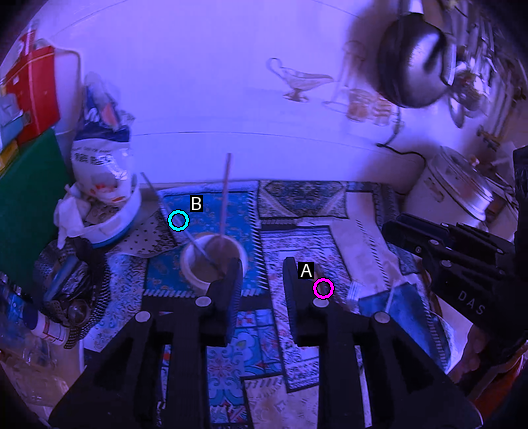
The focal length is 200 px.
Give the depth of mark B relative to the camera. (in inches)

It's 15.3 inches away.

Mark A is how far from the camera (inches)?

That's 13.8 inches.

